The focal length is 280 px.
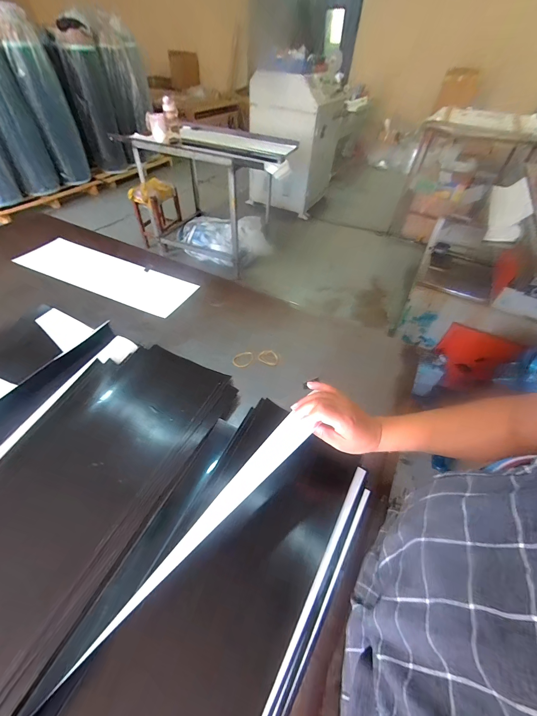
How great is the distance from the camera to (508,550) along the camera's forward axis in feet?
0.607

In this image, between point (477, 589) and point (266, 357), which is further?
point (266, 357)

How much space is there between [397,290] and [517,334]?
0.860 metres

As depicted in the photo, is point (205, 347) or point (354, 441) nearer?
point (354, 441)

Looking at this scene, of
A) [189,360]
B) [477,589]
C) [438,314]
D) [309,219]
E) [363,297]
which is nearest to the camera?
[477,589]

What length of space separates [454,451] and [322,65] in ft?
7.847

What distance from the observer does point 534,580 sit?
16.6 centimetres

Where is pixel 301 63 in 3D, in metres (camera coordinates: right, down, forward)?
(0.190, -1.694, 1.614)

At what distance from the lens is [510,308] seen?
108.6cm

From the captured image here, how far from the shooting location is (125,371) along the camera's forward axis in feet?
2.016

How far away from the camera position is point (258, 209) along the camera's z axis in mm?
2573

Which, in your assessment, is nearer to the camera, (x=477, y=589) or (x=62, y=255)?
(x=477, y=589)

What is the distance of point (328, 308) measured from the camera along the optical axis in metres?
2.054

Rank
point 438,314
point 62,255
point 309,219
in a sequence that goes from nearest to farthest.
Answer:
1. point 62,255
2. point 438,314
3. point 309,219

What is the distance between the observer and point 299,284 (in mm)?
2225

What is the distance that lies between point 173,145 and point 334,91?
1.212 meters

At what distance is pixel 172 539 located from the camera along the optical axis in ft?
1.633

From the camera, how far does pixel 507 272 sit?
43.50 inches

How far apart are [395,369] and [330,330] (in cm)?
18.9

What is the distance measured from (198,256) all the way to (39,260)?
1321mm

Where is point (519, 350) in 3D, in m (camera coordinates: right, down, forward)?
(1.043, -0.033, 1.165)

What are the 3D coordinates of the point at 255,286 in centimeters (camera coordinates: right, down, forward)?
(-10.7, -57.4, 224.4)

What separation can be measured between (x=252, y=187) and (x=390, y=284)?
1490 millimetres
